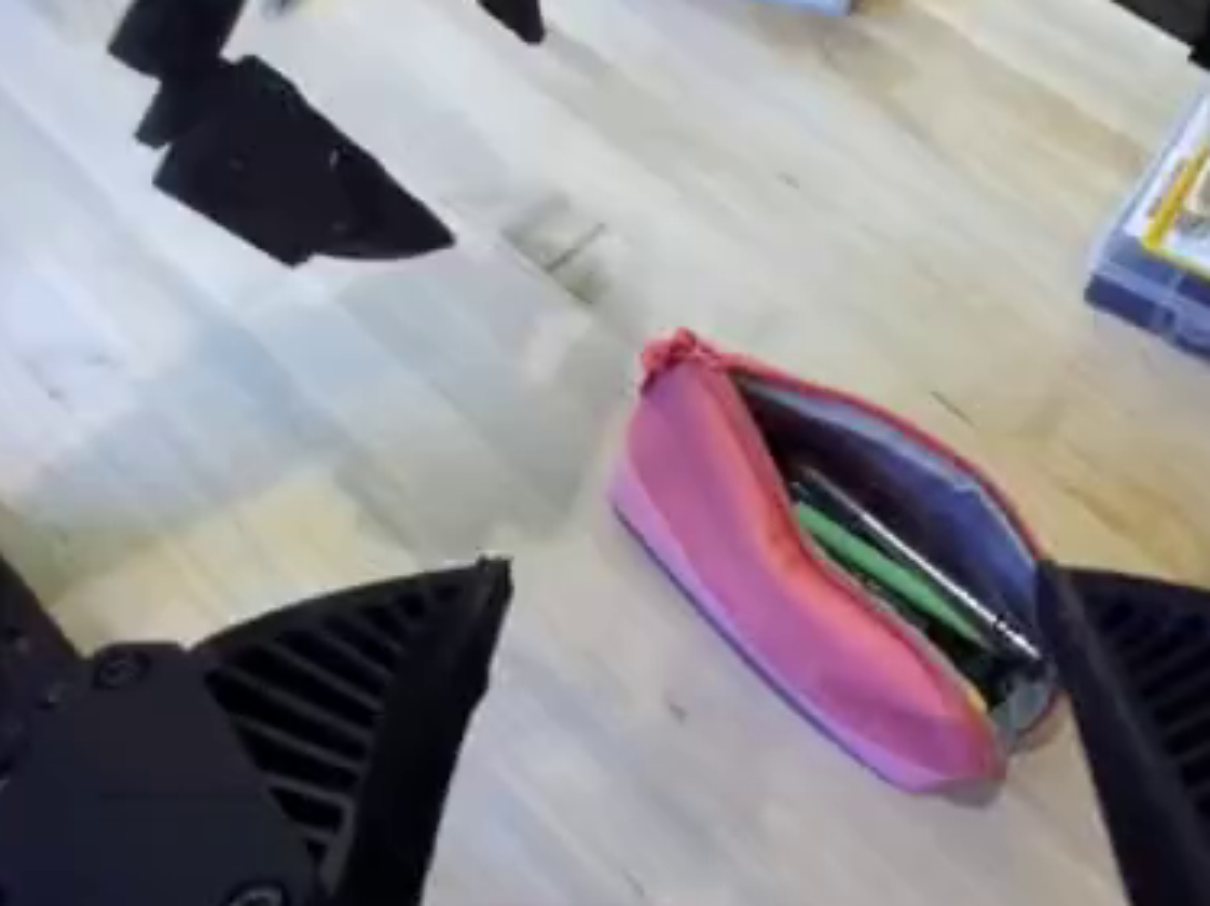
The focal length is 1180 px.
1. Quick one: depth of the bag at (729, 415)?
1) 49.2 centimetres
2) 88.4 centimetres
1
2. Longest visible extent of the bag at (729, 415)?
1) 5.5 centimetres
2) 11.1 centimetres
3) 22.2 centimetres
3
